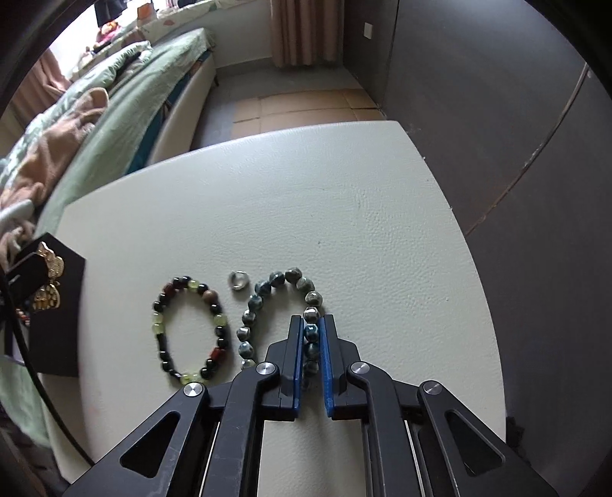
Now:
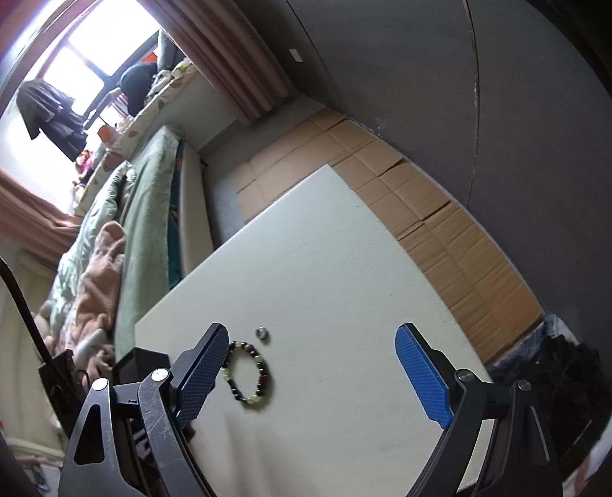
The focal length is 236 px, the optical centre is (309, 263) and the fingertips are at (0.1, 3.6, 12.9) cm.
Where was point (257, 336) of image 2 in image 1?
[230, 283]
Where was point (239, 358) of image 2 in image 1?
[187, 307]
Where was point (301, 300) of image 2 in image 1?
[311, 257]
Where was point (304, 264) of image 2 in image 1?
[327, 211]
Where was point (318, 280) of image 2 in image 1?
[341, 239]
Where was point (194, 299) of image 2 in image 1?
[150, 196]
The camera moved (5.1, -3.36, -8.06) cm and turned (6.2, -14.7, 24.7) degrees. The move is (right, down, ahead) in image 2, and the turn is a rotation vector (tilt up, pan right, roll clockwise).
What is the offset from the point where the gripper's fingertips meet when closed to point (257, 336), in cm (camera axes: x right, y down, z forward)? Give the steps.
Same point in image 1: (230, 283)
Lens distortion: small
With the camera's turn undone = (230, 283) rotated by (-6.2, 14.7, -24.7) degrees = (311, 325)
Parallax in x = 311 - 257 = 54 px
Pixels from centre = 311 - 309 = 2 px
Depth = (focal length × move right - pixels from centre × move ahead) / parallax = (236 × 5.1 - 2 × (-8.06)) / 54 = (1203.6 - (-16.12)) / 54 = 1219.72 / 54 = 22.6 cm
Right of the camera ≈ -5.2 cm
Down from the camera ≈ 7.4 cm
Offset = (right, down, depth) - fingertips = (-5.2, 7.4, 22.6) - (0.1, 3.6, 12.9) = (-5.3, 3.8, 9.7) cm
Would closing now pinch that exact spot? no
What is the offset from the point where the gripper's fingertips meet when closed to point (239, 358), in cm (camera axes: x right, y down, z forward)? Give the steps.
Same point in image 1: (187, 307)
Lens distortion: large, but it mostly cancels out here
With the camera's turn undone = (187, 307) rotated by (-6.2, 14.7, -24.7) degrees = (284, 362)
Parallax in x = 284 - 239 = 45 px
Pixels from centre = 284 - 309 = -25 px
Depth = (focal length × move right - pixels from centre × move ahead) / parallax = (236 × 5.1 - (-25) × (-8.06)) / 45 = (1203.6 - 201.5) / 45 = 1002.1 / 45 = 22.3 cm
Right of the camera ≈ -7.2 cm
Down from the camera ≈ 9.9 cm
Offset = (right, down, depth) - fingertips = (-7.2, 9.9, 22.3) - (0.1, 3.6, 12.9) = (-7.3, 6.3, 9.4) cm
Would closing now pinch that exact spot? no
